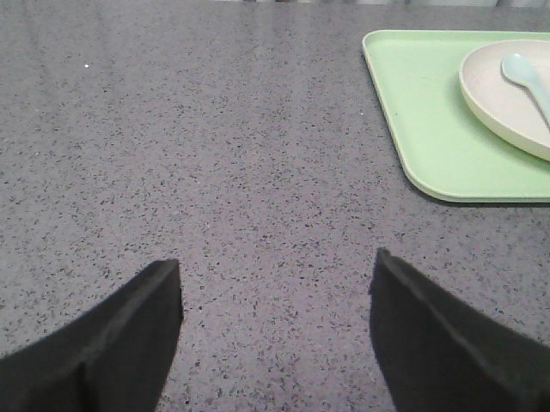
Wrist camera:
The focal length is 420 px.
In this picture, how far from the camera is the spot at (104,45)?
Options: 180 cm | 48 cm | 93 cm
48 cm
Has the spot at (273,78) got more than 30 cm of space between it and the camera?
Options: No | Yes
Yes
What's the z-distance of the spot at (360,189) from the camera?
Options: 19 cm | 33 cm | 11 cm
33 cm
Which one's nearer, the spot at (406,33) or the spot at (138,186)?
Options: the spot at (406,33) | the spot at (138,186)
the spot at (138,186)
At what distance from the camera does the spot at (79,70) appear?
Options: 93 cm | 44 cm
44 cm
